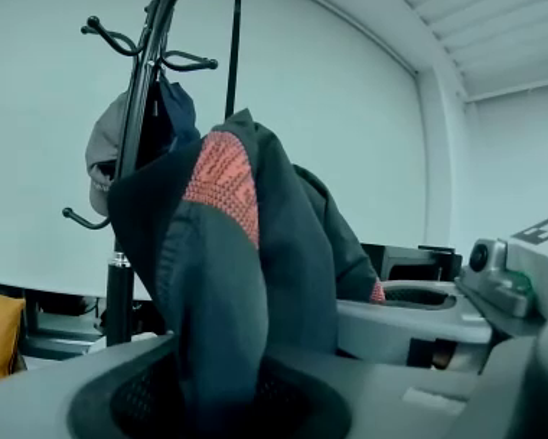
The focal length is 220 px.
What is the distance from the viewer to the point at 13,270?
0.373 m

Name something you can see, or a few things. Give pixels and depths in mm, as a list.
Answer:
- rack (144, 48): 299 mm
- cloth (245, 250): 81 mm

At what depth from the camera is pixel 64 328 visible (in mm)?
644

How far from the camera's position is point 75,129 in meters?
0.499

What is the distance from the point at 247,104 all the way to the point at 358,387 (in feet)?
3.180

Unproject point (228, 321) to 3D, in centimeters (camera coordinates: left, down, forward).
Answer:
(1.5, 3.7, 7.2)

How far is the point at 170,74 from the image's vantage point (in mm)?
680

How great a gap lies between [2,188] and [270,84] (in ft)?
3.801

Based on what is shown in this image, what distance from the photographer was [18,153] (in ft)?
1.253

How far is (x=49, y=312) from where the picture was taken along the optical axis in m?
0.735

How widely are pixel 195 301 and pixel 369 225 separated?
136.8 centimetres

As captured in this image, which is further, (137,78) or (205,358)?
(137,78)

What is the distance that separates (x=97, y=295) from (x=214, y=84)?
0.924 metres

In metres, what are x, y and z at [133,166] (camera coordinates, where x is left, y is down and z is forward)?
(0.221, -0.090, 0.296)

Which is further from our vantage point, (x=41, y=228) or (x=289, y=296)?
(x=41, y=228)

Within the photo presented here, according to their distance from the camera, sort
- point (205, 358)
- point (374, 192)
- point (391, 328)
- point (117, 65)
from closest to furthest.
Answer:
point (205, 358), point (391, 328), point (117, 65), point (374, 192)

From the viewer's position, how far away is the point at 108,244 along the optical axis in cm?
57.4

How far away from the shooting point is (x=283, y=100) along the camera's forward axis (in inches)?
37.76
